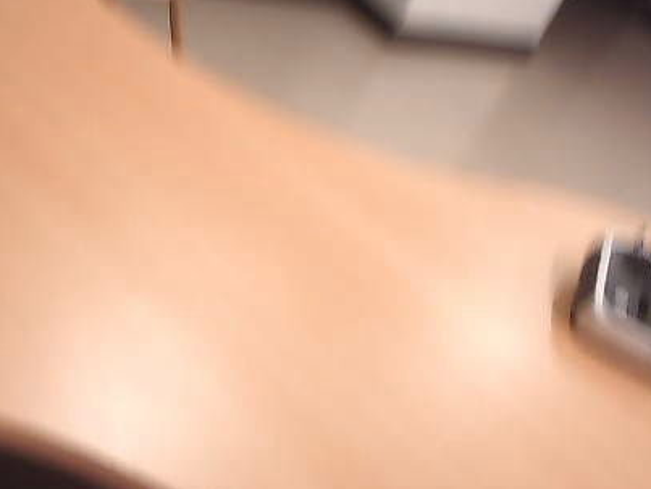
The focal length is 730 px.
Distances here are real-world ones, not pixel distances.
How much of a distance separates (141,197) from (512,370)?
339 mm

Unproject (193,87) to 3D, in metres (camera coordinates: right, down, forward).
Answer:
(-0.141, -0.167, 0.771)

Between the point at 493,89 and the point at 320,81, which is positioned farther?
the point at 493,89

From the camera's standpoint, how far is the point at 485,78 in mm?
3174

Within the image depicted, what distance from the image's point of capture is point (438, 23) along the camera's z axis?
3489 millimetres

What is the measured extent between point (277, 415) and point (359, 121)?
82.94 inches

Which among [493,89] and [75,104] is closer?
[75,104]

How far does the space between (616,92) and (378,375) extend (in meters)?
3.366

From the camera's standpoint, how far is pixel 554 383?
2.038 ft

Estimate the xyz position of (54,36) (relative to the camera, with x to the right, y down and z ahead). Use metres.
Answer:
(-0.284, -0.218, 0.750)

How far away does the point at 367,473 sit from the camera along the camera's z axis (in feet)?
1.589

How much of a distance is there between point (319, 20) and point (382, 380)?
106.64 inches

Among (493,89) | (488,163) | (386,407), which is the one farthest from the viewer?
(493,89)

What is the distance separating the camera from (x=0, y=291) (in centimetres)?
48.2

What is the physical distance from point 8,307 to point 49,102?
0.258 meters

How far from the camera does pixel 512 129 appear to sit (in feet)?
9.438

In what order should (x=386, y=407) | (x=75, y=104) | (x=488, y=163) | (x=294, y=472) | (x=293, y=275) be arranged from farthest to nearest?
(x=488, y=163) → (x=75, y=104) → (x=293, y=275) → (x=386, y=407) → (x=294, y=472)

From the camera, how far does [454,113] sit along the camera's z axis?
9.258 feet

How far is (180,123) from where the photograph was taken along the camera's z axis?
2.333ft

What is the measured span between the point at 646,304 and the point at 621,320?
0.031 m

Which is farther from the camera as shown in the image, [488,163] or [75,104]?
[488,163]

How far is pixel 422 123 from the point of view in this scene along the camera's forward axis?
8.769ft

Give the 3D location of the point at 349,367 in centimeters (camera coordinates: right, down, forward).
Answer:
(1.8, 9.2, 54.9)
